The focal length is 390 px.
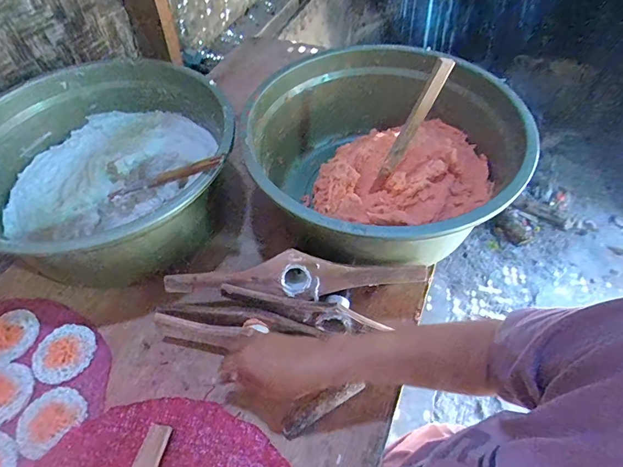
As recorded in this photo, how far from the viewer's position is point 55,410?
1.631 feet

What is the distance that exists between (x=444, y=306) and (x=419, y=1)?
3.897 ft

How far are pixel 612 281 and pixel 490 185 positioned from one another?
149.5 cm

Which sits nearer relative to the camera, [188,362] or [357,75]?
[188,362]

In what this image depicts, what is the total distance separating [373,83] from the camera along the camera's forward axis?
732mm

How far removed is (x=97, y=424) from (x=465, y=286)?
1.483m

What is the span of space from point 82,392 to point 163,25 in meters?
0.801

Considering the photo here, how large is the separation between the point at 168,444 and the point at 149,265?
253mm

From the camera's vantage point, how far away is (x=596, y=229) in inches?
70.14

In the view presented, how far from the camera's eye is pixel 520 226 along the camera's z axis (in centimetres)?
181.6

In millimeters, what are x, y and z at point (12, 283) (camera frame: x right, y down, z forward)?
(-478, 80, 627)

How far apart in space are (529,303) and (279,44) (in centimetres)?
139.9

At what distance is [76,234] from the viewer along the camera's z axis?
628mm

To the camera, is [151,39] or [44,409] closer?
[44,409]

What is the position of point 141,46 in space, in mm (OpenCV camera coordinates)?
(-417, -459, 965)

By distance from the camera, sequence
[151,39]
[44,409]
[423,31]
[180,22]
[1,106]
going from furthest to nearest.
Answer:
[423,31] > [180,22] > [151,39] > [1,106] > [44,409]

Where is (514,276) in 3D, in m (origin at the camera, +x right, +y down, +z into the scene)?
(0.873, 0.186, 1.691)

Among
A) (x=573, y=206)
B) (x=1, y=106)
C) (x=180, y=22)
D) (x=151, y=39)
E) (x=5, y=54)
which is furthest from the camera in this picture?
(x=573, y=206)

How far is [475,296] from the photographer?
1626 mm

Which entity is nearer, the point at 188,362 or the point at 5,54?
the point at 188,362

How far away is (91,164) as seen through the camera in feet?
2.150

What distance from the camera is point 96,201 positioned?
2.095ft

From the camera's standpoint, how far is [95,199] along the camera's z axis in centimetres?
63.8
